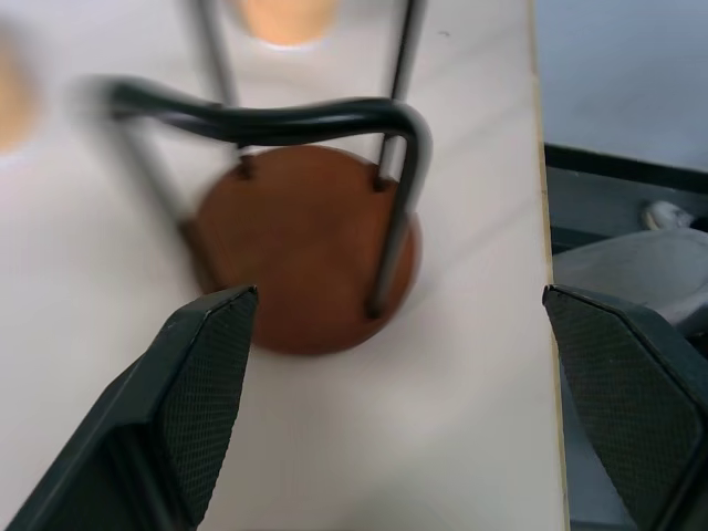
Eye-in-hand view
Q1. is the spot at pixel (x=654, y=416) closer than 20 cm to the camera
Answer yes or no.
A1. yes

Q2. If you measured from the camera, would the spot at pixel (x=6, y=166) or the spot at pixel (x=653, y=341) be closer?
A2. the spot at pixel (x=653, y=341)

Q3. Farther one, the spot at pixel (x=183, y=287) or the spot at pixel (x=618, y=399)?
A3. the spot at pixel (x=183, y=287)

